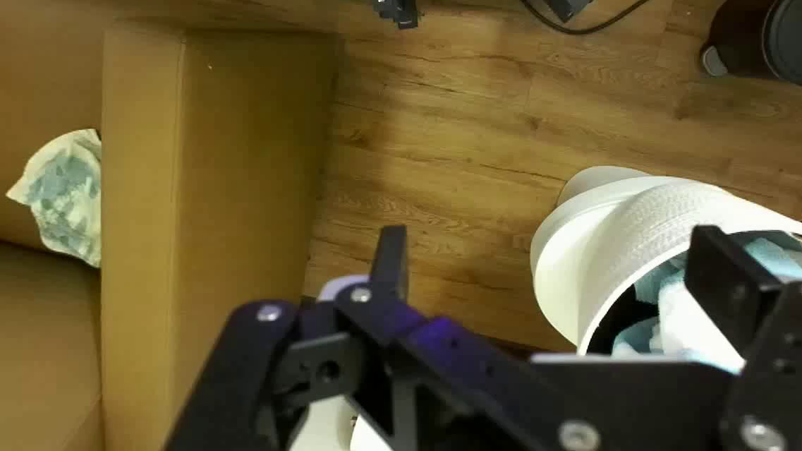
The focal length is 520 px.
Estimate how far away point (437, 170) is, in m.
1.376
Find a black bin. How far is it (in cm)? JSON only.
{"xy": [798, 33], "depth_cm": 93.3}
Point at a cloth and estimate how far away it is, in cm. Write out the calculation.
Position in the image: (58, 185)
Opposite edges: (53, 139), (53, 250)
Size in the image = 250 - 139 = 111 px
Physical size ≈ 20.2 cm
Distance from the camera = focal length * physical size / size in the image = 520 * 20.2 / 111 = 94.6 cm
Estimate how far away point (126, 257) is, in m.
0.713
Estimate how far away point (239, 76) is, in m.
0.776
